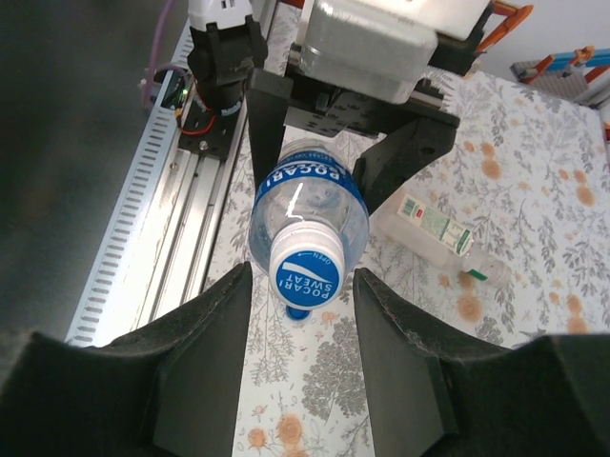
> Estimate how far from the lens the blue-topped cap near (307, 272) is.
The depth is 0.142 m.
> Which would the camera see as farther away: the slimmer bottle near (434, 225) or point (449, 174)?
Point (449, 174) is further.
> Estimate depth: point (256, 244).
That's 0.181 m.
> I need the actual distance from the blue-topped cap near (307, 272) to the slimmer bottle near (434, 225), not the on-screen one.
About 0.413 m, straight-line.
> Length of the straight line joining point (256, 244) and point (227, 197)?
About 0.357 m.
> dist point (129, 145) to point (35, 275)?
Roughly 0.201 m in a straight line.
